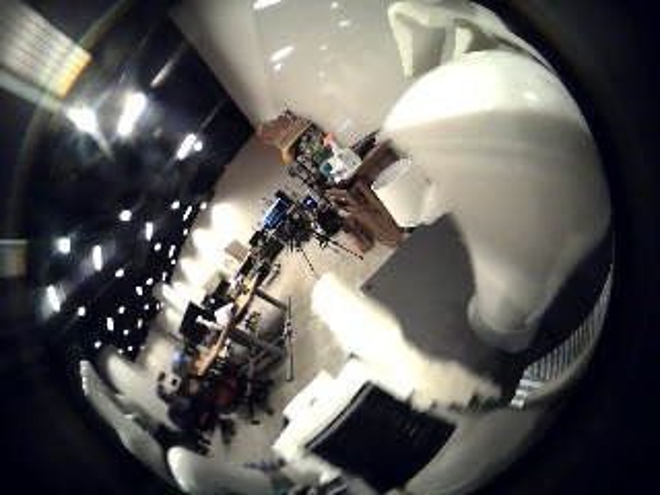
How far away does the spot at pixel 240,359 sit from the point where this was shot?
230.7 centimetres
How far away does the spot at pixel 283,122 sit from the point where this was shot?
160.5 centimetres
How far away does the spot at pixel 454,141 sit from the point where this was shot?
55.2 centimetres
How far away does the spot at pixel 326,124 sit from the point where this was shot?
139.9 centimetres
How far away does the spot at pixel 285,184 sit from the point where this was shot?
558.5 centimetres
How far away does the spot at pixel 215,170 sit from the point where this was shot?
491.8 centimetres
